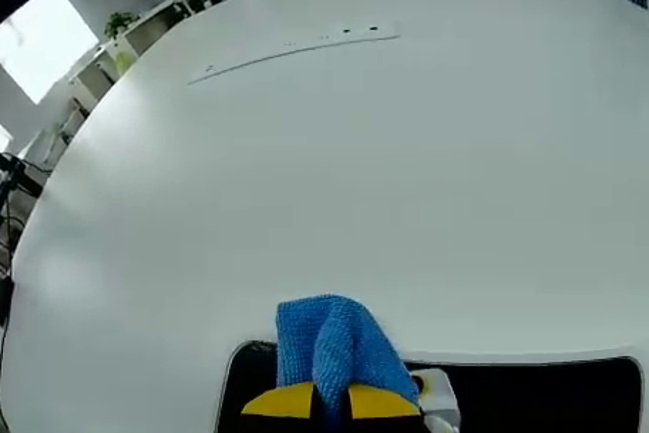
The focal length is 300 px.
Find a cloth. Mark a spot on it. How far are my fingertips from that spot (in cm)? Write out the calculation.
Where the fingertips would meet: at (336, 374), depth ≈ 12.8 cm
Cloth: at (333, 345), depth ≈ 10.6 cm
Ahead = object depth − fingertip depth = 10.6 − 12.8 = -2.2 cm
Right of the fingertips ≈ -0.3 cm
Down from the fingertips ≈ -2.1 cm
Total distance = √(ahead² + right² + down²) = √((-2.2)² + (-0.3)² + (-2.1)²) = 3.1 cm
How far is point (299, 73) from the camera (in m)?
0.259
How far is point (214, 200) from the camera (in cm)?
21.0
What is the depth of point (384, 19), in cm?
28.0
